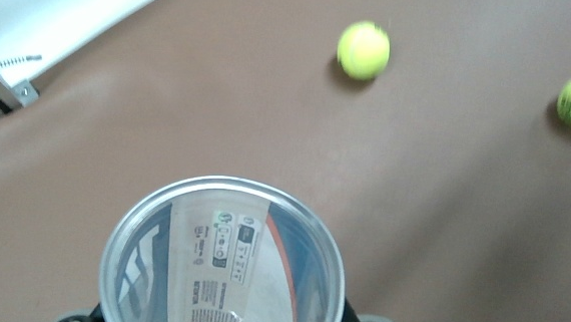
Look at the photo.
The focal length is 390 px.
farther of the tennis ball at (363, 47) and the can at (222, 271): The tennis ball.
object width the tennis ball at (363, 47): 6.5 centimeters.
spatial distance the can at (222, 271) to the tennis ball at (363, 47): 40.4 centimeters.
